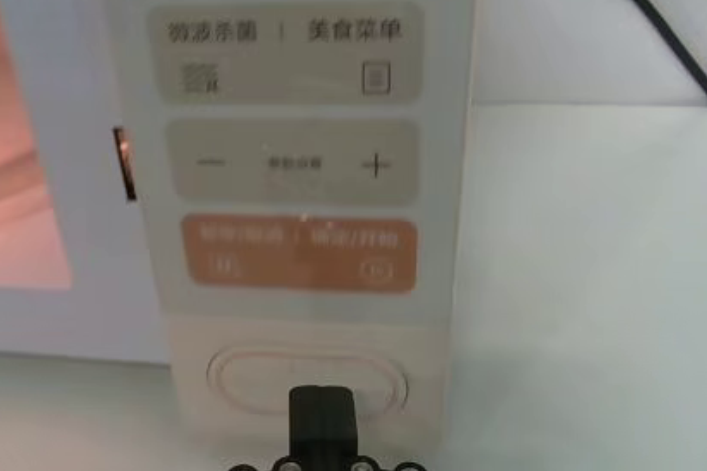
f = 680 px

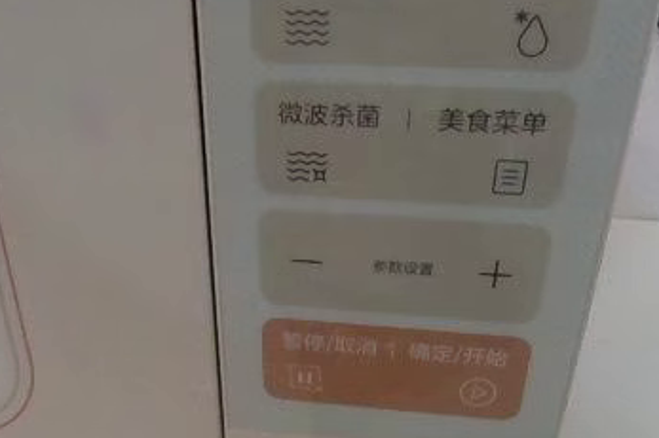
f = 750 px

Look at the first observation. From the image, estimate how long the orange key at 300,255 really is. approx. 5.9 centimeters
